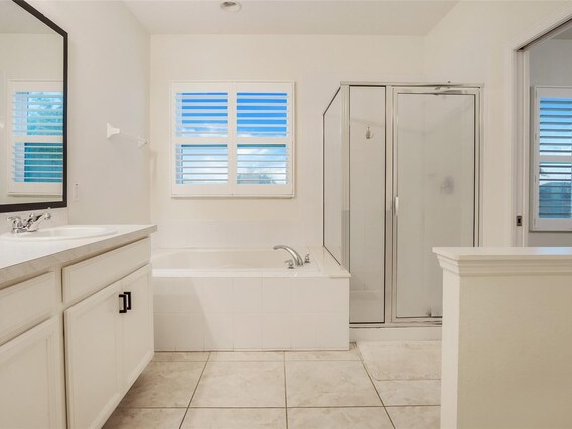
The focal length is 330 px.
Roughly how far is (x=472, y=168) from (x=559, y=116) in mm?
1008

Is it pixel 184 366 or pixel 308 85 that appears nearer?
pixel 184 366

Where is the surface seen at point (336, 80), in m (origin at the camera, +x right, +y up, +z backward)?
(0.49, 1.31, -3.26)

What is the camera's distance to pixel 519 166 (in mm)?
2120

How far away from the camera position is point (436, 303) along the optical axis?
254 centimetres

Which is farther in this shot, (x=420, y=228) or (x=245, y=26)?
(x=245, y=26)

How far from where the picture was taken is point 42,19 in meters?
1.69

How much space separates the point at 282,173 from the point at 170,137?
45.1 inches

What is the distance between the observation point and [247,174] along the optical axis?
3.25 metres

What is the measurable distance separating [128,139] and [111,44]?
0.69 meters

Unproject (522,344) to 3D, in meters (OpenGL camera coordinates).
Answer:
(0.74, -0.41, -1.06)

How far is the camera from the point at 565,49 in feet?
9.08

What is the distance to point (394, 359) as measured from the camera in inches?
84.6

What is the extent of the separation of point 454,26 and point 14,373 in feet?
11.3

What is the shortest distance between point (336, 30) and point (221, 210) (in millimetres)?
2027

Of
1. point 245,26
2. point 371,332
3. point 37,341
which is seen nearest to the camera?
point 37,341

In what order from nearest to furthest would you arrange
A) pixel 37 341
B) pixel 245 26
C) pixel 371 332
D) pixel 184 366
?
pixel 37 341, pixel 184 366, pixel 371 332, pixel 245 26

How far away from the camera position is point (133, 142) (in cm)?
284

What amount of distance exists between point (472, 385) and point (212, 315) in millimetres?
1599

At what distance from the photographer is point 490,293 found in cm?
104

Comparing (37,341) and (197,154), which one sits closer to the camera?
(37,341)

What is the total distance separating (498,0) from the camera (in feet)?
7.29

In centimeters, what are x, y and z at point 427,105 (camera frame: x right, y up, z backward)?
(104, 80, -247)
